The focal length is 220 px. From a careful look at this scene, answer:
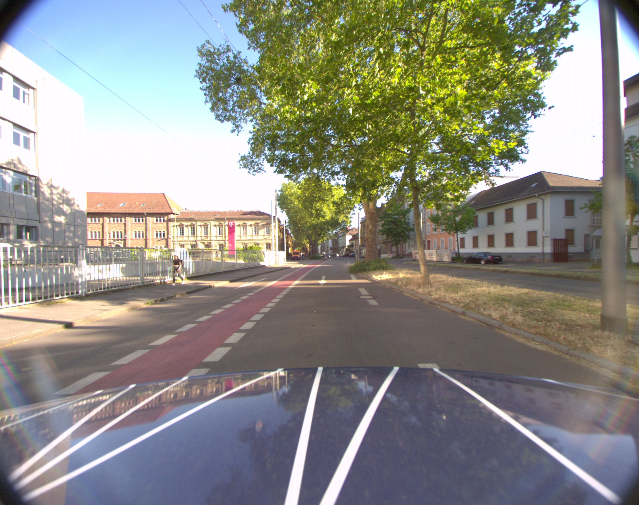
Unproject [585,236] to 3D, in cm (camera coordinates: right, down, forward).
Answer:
(2962, -204, 2510)

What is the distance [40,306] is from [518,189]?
43.1 meters

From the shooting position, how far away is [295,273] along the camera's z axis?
63.7 ft

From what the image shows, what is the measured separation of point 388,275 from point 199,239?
2004 inches

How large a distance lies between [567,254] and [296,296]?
3245 centimetres

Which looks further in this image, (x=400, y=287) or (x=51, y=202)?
(x=51, y=202)

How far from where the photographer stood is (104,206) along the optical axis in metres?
51.3

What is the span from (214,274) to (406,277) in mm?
13745

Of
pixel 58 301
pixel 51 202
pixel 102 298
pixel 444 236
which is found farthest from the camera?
pixel 444 236

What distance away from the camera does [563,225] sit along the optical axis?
81.7 ft

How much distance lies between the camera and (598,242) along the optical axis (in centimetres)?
2564

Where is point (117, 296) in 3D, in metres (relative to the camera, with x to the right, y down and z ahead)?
(-8.49, 1.71, 9.36)

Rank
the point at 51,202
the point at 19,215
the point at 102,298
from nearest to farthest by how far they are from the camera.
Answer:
the point at 102,298 < the point at 19,215 < the point at 51,202

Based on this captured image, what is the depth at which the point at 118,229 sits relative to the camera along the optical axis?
50.8m

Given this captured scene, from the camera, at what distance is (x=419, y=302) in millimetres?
7066

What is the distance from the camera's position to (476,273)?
16.7m

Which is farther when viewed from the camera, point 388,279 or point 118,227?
point 118,227

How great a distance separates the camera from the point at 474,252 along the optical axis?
35451 millimetres

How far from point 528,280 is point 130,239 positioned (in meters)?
67.2

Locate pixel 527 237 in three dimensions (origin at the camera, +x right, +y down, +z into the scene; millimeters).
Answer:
(25065, -2169, 27147)

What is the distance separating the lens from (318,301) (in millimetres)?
7769

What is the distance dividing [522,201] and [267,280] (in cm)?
3230
